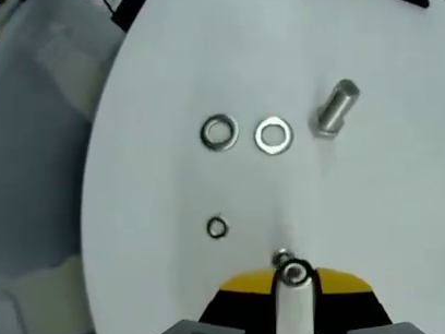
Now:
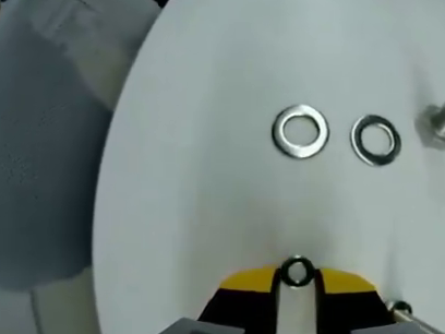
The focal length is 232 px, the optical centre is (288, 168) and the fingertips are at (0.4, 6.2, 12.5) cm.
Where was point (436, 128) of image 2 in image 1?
[323, 122]
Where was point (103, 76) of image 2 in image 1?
[81, 91]
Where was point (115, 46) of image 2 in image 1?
[90, 65]
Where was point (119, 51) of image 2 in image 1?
[94, 69]
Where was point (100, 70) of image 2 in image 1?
[79, 86]
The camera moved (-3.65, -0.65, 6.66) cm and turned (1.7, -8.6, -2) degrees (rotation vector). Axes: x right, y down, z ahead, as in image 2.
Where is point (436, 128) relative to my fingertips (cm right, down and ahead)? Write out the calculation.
Match in image 1: (323, 122)
Lens distortion: too large to triangulate
Estimated depth ≈ 13.1 cm
Right of the camera ≈ 9.9 cm
Down from the camera ≈ -2.7 cm
Offset = (right, down, depth) − fingertips = (9.9, -2.7, 13.1) − (0.4, 6.2, 12.5) = (9.5, -8.9, 0.6) cm
Would closing now pinch that exact spot? no
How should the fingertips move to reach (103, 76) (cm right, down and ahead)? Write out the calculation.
Match in image 1: (81, 91)
Lens distortion: too large to triangulate
Estimated depth ≈ 15.4 cm
Right of the camera ≈ -17.7 cm
Down from the camera ≈ -8.7 cm
Offset = (right, down, depth) − fingertips = (-17.7, -8.7, 15.4) − (0.4, 6.2, 12.5) = (-18.1, -14.9, 2.9) cm
Would closing now pinch that exact spot? no
